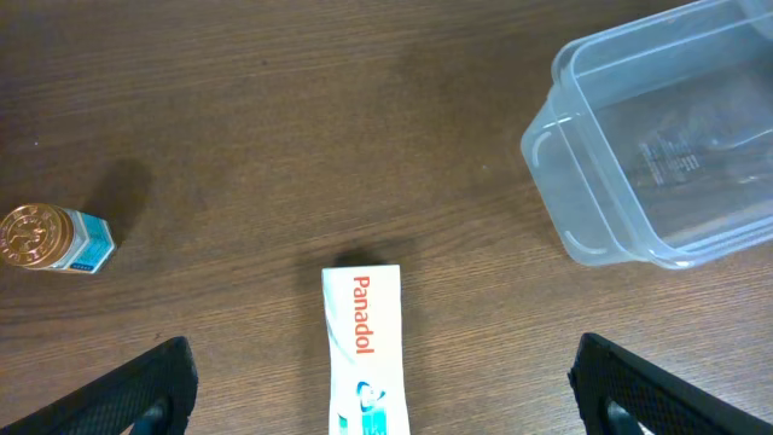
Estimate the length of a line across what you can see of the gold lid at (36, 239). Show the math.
Actual size ≈ 3.8 cm
Edge pixels: (36, 204), (36, 267)
Size in the image = 267 - 204 = 63 px
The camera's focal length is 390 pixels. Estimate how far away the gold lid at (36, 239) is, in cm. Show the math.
Distance = focal length × actual size / size in the image = 390 × 3.8 / 63 = 23.5 cm
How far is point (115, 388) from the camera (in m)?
0.07
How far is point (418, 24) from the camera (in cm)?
33.2
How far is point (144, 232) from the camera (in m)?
0.28
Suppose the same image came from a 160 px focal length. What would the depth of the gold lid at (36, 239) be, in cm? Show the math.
Distance = focal length × actual size / size in the image = 160 × 3.8 / 63 = 9.7 cm
